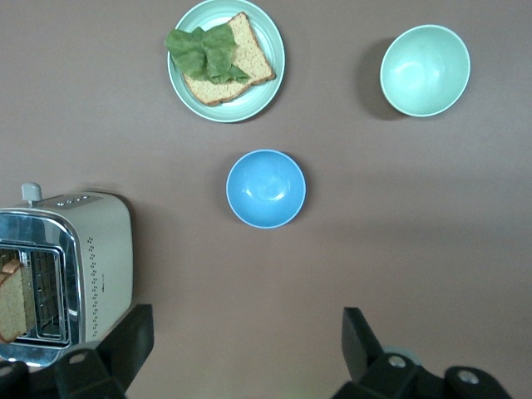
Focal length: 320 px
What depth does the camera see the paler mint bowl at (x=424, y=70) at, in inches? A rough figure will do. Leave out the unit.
21
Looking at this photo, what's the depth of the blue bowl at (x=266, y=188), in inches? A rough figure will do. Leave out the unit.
23
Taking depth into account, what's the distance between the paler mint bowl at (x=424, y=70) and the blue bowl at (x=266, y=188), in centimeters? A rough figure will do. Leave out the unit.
33
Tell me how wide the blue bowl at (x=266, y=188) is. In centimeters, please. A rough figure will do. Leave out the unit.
14
